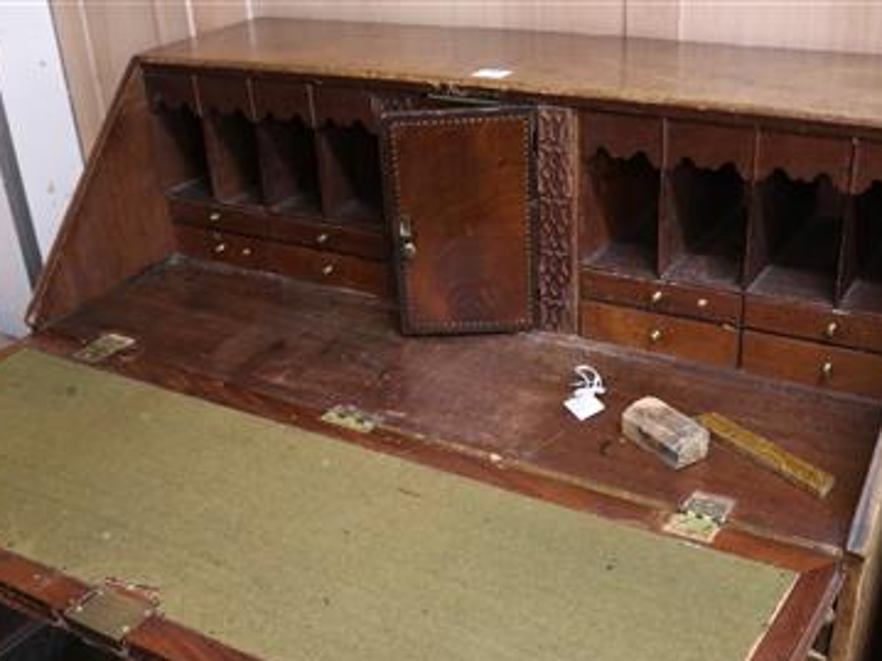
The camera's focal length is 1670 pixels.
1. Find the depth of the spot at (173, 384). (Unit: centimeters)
191.2
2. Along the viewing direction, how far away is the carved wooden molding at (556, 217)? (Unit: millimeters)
1854
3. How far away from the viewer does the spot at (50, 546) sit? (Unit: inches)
64.8
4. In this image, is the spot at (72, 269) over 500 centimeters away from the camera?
no
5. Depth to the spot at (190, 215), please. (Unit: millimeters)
2190
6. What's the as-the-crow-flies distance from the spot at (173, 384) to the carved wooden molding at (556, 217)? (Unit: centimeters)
47.7
